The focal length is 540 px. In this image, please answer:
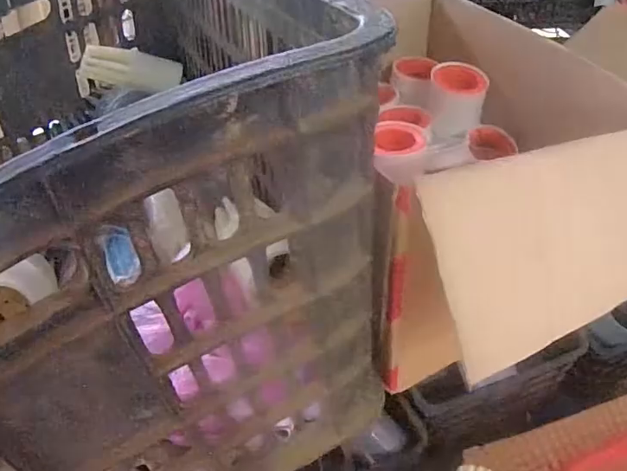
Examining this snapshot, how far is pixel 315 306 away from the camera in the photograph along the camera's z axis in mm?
267

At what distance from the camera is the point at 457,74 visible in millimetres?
477

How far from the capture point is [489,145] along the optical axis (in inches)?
18.70

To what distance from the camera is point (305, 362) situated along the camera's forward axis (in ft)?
0.962

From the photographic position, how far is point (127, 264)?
0.195m

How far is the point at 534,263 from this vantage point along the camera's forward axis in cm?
28.4

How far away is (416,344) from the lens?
0.353m

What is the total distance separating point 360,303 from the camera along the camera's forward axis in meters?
0.290

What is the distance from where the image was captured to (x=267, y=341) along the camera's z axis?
0.262 m
